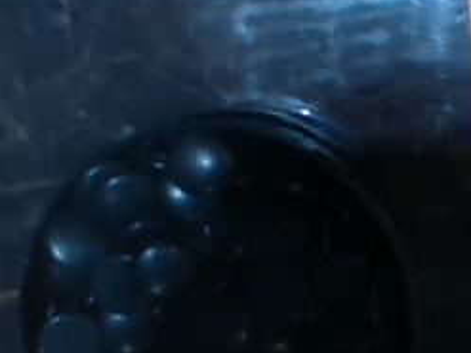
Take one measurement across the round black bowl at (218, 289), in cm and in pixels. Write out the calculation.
True span ≈ 12.3 cm
Edges: (26, 334), (396, 242)
Span in pixels = √((396 − 26)² + (334 − 242)²) = 381 px
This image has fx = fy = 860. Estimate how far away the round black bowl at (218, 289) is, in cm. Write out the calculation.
Distance from the camera = focal length × true span ÷ span in pixels = 860 × 12.3 ÷ 381 = 27.8 cm
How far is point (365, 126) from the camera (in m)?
0.307
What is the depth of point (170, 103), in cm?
31.3
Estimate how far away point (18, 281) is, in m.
0.335
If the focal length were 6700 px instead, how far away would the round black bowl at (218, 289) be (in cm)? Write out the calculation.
Distance from the camera = focal length × true span ÷ span in pixels = 6700 × 12.3 ÷ 381 = 216.3 cm
